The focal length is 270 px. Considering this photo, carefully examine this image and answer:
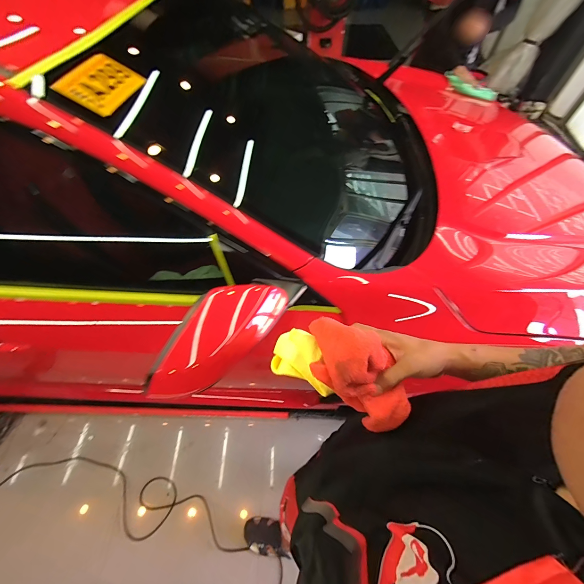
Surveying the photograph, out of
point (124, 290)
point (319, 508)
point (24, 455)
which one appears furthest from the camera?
point (24, 455)

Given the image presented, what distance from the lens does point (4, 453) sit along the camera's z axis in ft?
3.731

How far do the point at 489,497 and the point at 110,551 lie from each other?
55.89 inches

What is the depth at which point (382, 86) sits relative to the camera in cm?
130.9

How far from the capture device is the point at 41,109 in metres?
0.454

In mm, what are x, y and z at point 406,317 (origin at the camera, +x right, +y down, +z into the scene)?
(275, 60, 669)

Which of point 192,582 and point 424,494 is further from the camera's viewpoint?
point 192,582

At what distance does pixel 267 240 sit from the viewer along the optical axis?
59.1cm

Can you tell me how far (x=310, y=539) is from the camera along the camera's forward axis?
44.9 cm

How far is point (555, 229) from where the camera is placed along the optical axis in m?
1.720

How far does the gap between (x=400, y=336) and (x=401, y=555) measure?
0.249 m

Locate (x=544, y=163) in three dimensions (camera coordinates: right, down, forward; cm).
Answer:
(146.9, -75.3, 162.9)

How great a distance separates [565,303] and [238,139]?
54.68 inches

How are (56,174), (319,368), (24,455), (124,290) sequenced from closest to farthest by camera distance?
(319,368)
(124,290)
(56,174)
(24,455)

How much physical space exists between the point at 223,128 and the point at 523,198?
2004 millimetres

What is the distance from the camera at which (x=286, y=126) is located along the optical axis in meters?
1.245

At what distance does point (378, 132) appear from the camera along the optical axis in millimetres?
1169

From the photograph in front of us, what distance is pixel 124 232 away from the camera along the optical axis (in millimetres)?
908

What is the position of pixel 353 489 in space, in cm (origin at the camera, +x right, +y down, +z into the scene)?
(7.5, 24.3, 34.5)

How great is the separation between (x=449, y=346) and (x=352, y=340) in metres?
0.155

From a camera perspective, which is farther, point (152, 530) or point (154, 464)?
point (154, 464)

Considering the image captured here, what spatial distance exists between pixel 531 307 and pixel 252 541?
1.279 meters

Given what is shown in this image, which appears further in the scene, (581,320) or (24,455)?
(24,455)
